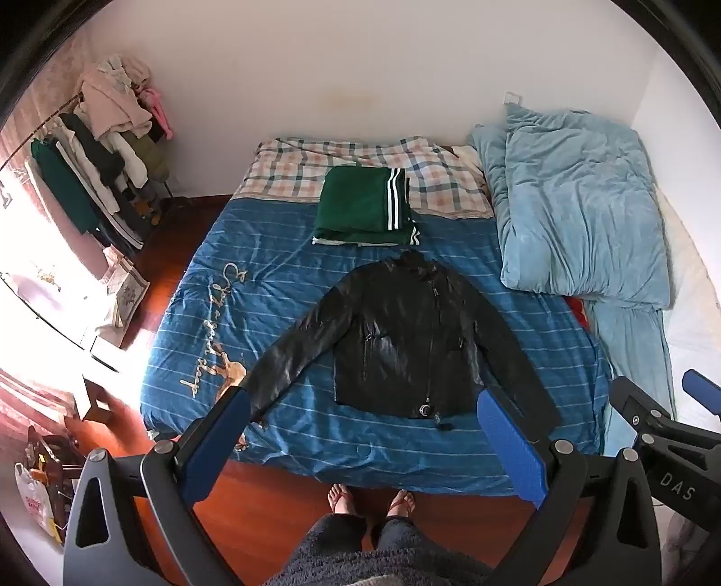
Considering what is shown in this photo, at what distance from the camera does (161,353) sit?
796 millimetres

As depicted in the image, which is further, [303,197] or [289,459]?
[303,197]

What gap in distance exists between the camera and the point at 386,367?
2.723 feet

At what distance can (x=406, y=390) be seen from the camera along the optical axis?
2.608ft

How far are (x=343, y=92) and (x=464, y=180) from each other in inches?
31.76

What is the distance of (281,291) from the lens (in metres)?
0.959

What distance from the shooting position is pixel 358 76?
1.065 m

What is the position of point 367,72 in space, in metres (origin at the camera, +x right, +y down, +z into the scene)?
(0.022, -1.193, 1.037)

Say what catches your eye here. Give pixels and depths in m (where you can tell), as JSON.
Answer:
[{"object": "loaded clothes rack", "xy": [104, 149]}, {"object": "light blue duvet", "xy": [576, 208], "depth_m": 0.861}, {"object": "blue striped bedspread", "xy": [253, 293], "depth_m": 0.951}, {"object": "checked pillow cover", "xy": [293, 171], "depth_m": 1.279}, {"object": "black leather jacket", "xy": [405, 342], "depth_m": 0.867}]

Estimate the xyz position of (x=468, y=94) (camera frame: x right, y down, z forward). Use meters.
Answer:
(0.551, -1.107, 1.057)

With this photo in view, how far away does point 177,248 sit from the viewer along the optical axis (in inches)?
62.27

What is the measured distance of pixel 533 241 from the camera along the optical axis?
0.885 m

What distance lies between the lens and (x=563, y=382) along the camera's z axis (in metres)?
0.769

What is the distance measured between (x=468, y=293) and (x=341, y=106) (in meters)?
1.209

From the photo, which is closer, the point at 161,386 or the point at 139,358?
the point at 161,386

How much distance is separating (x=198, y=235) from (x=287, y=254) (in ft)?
3.553

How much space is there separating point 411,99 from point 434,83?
166 mm
